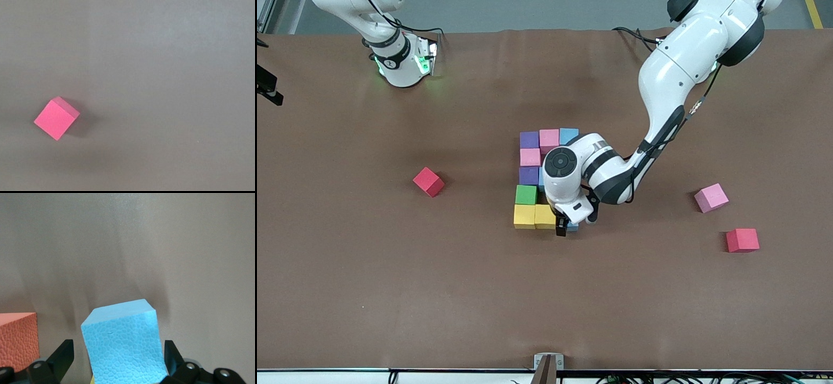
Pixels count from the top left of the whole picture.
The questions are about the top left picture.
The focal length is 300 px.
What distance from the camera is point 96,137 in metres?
0.66

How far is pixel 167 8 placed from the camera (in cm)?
63.1

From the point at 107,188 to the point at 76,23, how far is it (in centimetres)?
36.7

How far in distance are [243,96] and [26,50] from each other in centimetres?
47.0

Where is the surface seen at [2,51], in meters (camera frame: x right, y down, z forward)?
(-0.264, -0.093, 0.649)

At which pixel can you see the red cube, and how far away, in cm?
(56, 118), 60.0 cm

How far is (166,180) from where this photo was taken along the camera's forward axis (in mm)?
671

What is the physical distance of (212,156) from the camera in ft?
2.17

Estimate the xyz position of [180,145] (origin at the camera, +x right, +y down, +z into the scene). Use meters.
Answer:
(0.116, 0.110, 0.661)

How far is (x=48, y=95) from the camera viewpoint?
65.7cm

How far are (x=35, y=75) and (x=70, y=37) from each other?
112 mm

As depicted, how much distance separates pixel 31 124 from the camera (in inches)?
26.18

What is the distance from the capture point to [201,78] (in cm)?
64.4

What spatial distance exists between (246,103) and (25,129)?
483mm

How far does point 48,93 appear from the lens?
2.154 ft
